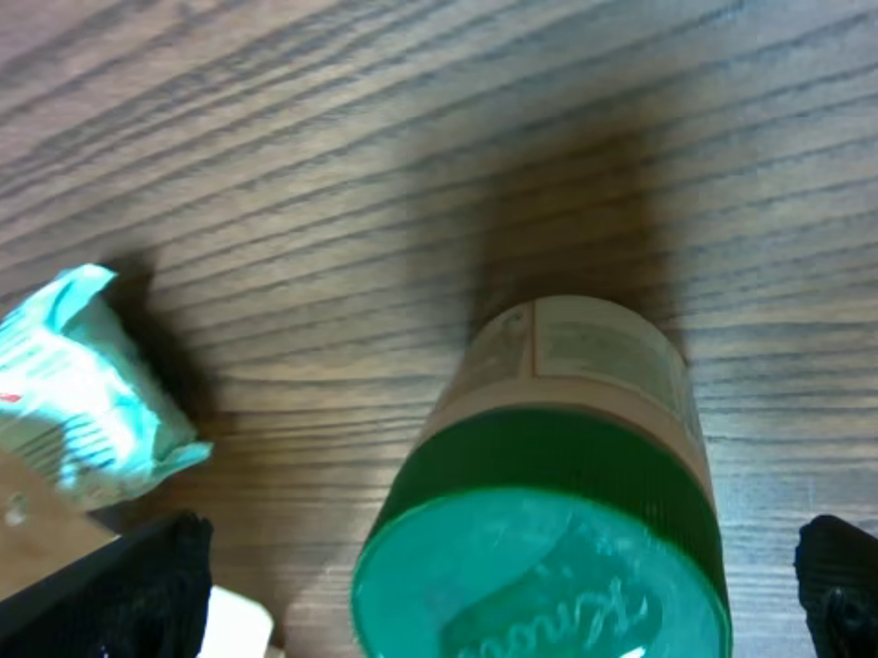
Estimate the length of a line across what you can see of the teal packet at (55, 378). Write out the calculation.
True size ≈ 6.0 cm
Edges: (16, 309), (124, 500)
Size in the image = √((124 - 16)² + (500 - 309)²) = 219 px
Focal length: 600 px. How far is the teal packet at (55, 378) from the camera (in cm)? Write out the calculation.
Distance from the camera = focal length · true size / size in the image = 600 · 6.0 / 219 = 16.4 cm
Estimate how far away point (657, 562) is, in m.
0.088
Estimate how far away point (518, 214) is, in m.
0.158
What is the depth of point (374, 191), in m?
0.162
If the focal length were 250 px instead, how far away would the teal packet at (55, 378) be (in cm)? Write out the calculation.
Distance from the camera = focal length · true size / size in the image = 250 · 6.0 / 219 = 6.8 cm
